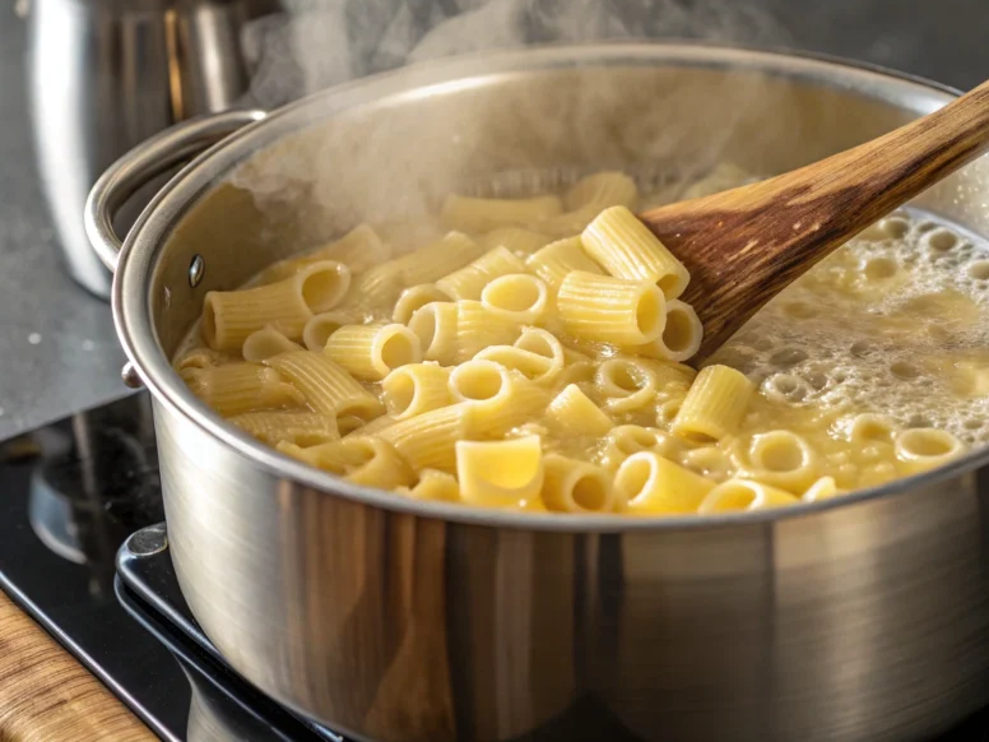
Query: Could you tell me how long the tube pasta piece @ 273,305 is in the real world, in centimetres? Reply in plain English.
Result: around 4.7 cm
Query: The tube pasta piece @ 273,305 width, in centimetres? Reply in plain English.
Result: Maybe 1.7 cm.
